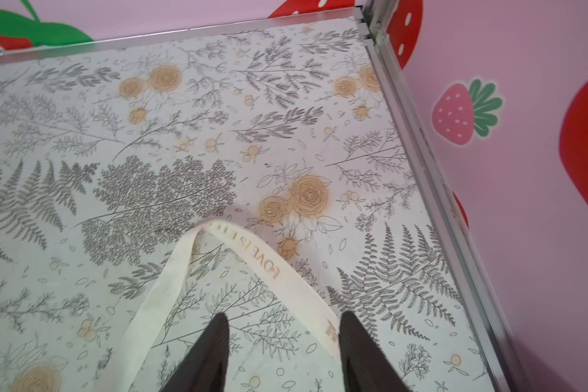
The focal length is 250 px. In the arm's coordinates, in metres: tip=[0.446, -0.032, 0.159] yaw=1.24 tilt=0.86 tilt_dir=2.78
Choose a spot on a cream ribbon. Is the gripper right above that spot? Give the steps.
Cream ribbon: pixel (277, 273)
Where the gripper would land: (275, 309)
Gap right in the picture ≈ 0.002 m
Gap up in the picture ≈ 0.028 m
Picture right, in the arm's axes = (cos(yaw), sin(yaw)) = (cos(1.24), sin(1.24)) = (0.325, 0.946)
Picture up, in the arm's axes = (-sin(yaw), cos(yaw)) = (-0.946, 0.325)
Move = gap right × picture right + gap up × picture up = 0.002 × (0.325, 0.946) + 0.028 × (-0.946, 0.325) = (-0.026, 0.011) m
New position = tip + move = (0.446, -0.032) + (-0.026, 0.011) = (0.420, -0.021) m
Distance to move = √((-0.026)² + 0.011²) = 0.028 m
Lined up (within 0.02 m)? 0.028 ≥ 0.02, so no
